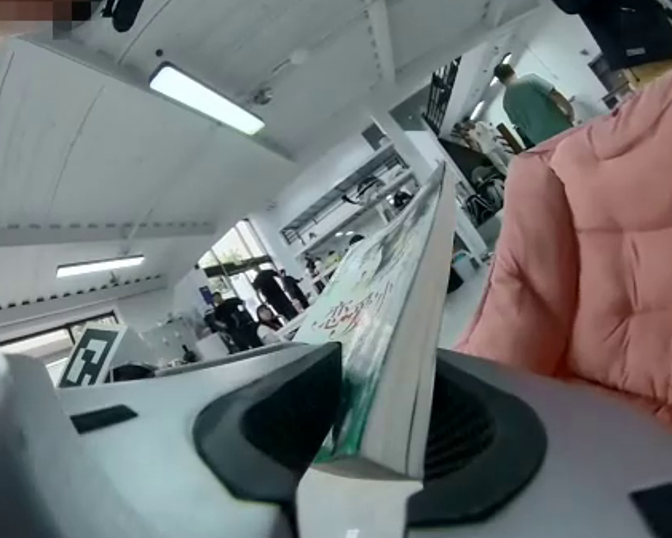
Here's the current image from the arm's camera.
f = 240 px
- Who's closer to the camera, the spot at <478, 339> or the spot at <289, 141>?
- The spot at <478, 339>.
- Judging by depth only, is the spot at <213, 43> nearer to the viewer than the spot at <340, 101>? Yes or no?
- Yes.
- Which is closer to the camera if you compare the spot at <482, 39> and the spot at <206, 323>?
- The spot at <482, 39>.
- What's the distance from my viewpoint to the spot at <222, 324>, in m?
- 4.76 m.
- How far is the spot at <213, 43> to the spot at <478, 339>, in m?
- 2.49 m.
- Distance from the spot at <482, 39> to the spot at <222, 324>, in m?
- 7.02 m.
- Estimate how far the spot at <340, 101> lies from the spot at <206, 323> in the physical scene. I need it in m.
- 4.90 m.
